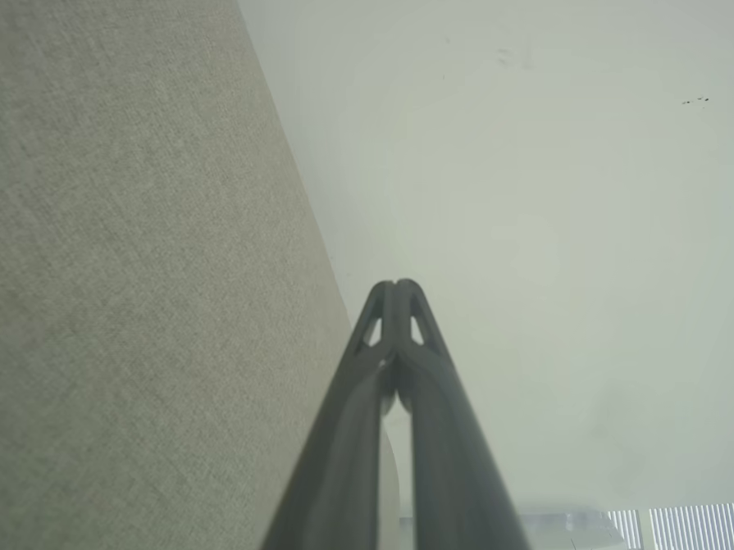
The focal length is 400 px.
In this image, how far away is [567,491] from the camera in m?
1.03

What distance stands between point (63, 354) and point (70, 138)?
85mm

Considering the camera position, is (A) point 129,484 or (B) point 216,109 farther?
(B) point 216,109

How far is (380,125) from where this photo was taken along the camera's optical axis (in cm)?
55.7

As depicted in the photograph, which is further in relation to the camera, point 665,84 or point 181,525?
point 665,84

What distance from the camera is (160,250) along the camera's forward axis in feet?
0.69

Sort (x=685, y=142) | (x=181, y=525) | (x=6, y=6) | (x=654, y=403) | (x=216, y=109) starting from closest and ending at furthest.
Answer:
(x=6, y=6) → (x=181, y=525) → (x=216, y=109) → (x=685, y=142) → (x=654, y=403)

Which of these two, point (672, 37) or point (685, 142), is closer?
point (672, 37)

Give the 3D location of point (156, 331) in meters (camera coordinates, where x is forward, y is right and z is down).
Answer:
(0.201, -0.099, 0.026)

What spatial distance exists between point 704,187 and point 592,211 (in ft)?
0.55

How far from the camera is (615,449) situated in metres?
0.91

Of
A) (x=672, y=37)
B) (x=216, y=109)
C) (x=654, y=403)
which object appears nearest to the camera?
(x=216, y=109)

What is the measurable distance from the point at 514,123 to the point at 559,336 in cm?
42.4

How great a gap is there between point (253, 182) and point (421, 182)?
34.2 centimetres

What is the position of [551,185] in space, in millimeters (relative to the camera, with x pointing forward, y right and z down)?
(578, 277, -136)

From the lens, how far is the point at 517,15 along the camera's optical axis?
1.509 feet

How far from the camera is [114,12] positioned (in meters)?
0.20

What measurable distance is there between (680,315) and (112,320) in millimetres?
843

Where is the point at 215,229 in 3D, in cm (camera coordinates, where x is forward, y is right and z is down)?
(25.4, -9.1, -2.8)

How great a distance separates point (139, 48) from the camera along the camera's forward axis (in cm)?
21.1

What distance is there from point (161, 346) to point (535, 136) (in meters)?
0.53

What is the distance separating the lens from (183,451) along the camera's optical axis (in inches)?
8.22

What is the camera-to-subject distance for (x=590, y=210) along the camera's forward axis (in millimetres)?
593
